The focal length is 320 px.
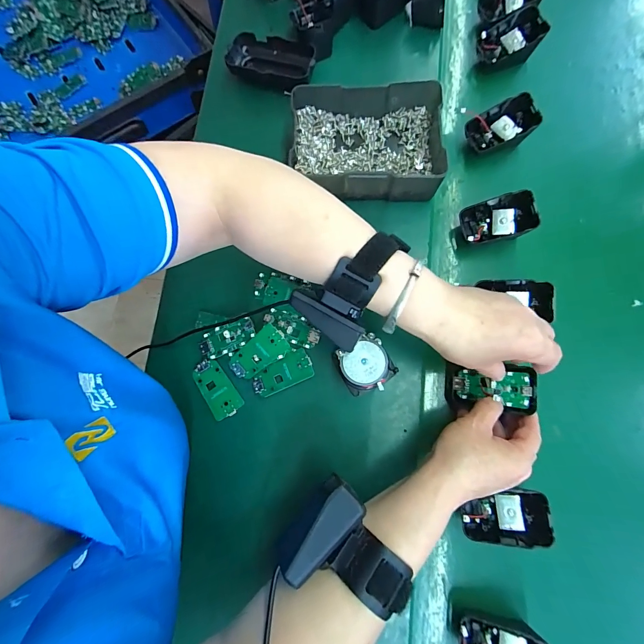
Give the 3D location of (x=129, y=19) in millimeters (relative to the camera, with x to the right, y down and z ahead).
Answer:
(-391, -613, 657)

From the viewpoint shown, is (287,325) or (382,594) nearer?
(382,594)

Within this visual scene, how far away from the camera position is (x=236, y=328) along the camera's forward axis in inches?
13.42

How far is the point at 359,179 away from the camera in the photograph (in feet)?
1.084

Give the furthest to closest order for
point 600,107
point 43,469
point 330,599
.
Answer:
point 600,107 → point 330,599 → point 43,469

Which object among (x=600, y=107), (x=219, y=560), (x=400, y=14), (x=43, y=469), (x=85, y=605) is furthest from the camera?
(x=400, y=14)

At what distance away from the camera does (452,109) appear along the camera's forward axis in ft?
1.302

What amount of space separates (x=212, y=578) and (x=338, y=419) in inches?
6.91

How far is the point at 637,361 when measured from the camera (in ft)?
1.061

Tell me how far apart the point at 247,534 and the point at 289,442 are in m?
0.090

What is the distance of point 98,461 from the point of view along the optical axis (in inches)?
8.89

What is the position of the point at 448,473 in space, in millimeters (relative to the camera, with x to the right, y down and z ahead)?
(95, 113, 242)

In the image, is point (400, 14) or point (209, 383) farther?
point (400, 14)

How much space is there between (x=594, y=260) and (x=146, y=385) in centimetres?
46.7

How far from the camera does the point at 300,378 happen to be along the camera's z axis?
1.085 ft

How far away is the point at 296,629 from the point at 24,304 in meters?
0.252

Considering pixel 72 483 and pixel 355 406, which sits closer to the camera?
pixel 72 483

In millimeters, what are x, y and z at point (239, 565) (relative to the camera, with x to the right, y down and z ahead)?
(-73, 218, 289)

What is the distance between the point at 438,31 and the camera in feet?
1.325

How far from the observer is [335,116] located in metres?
0.380

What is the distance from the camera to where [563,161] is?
37.0 centimetres

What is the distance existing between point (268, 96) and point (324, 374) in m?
0.364

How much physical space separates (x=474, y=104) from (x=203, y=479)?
536 mm
